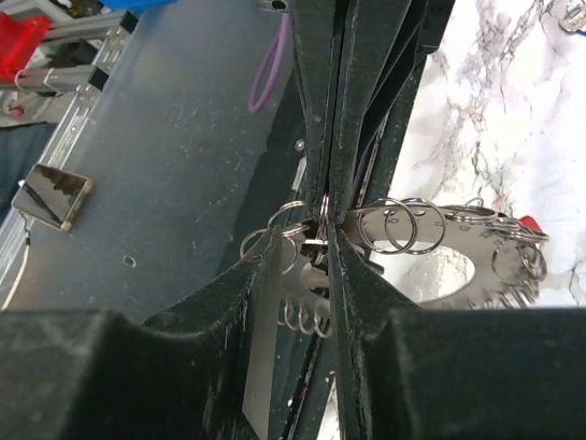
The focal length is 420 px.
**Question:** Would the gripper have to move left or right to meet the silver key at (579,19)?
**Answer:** right

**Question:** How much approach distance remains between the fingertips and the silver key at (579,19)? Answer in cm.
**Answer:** 24.9

